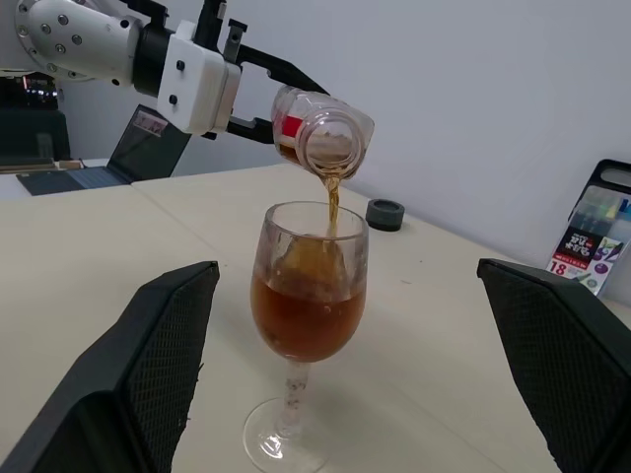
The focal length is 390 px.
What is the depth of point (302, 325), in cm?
19.8
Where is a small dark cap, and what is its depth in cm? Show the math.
Position in the image: (385, 212)
Endpoints: (367, 211), (402, 218)
Size in the image = √((402 - 367)² + (218 - 211)²) = 36 px
Real size ≈ 5.9 cm
Distance from the camera = focal length × real size / size in the image = 390 × 5.9 / 36 = 63.9 cm
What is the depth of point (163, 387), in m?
0.07
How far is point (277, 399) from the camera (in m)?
0.30
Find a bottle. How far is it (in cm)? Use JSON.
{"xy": [321, 127], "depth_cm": 21.0}
